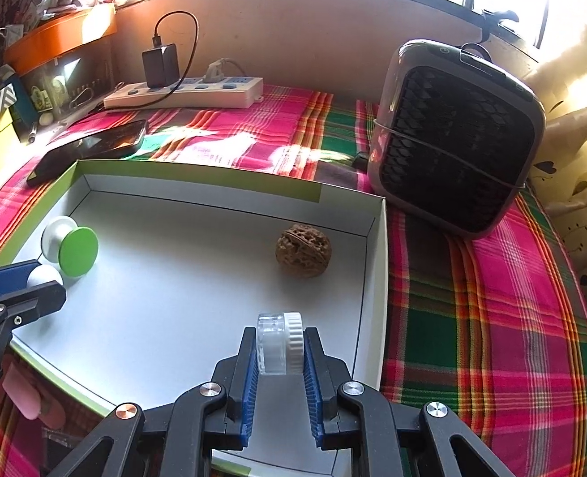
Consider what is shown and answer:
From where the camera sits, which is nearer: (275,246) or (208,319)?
(208,319)

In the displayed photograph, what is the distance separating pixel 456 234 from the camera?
0.188 meters

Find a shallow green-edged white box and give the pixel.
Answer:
[374,280]

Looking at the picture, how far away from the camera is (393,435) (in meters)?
0.053

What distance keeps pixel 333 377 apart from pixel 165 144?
266 millimetres

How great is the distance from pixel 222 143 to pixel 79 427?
256mm

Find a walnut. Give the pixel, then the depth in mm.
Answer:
(303, 250), 142 mm

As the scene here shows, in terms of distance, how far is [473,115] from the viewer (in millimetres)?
130

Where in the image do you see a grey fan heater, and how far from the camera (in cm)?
(454,141), 14.6 cm

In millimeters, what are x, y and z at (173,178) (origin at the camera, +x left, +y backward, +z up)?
(81, -173, 43)

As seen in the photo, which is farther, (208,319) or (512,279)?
(512,279)

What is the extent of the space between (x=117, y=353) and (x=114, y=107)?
1.298 feet

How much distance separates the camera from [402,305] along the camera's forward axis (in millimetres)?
151

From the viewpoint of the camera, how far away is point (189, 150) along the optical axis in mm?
242

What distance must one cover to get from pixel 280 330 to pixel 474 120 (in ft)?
0.536

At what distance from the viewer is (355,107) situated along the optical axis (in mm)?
363

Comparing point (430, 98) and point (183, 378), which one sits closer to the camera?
point (183, 378)

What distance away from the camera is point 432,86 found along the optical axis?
0.440ft

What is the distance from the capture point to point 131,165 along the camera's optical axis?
0.558ft

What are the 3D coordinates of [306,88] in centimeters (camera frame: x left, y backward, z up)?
(-2.5, -42.3, 25.7)

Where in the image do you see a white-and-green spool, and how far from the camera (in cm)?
[71,244], 12.7 cm

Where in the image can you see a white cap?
(280, 343)
